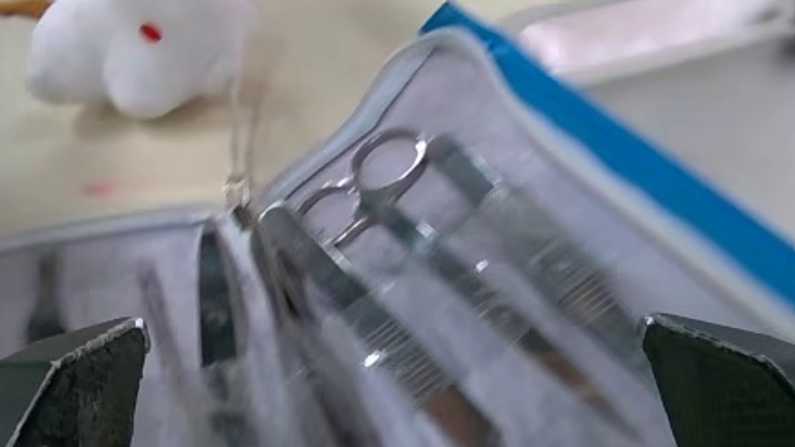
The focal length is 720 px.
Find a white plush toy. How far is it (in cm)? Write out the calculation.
Pixel: (147, 39)
Endpoints: (42, 15), (242, 50)
Apparent span = sqrt((242 - 42)^2 + (50 - 15)^2) = 203 px
Actual span: about 7.3 cm
Distance = focal length * actual span / apparent span = 720 * 7.3 / 203 = 25.9 cm
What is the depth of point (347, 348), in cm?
15.9
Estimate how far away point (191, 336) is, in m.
0.176
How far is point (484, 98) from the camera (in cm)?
17.2
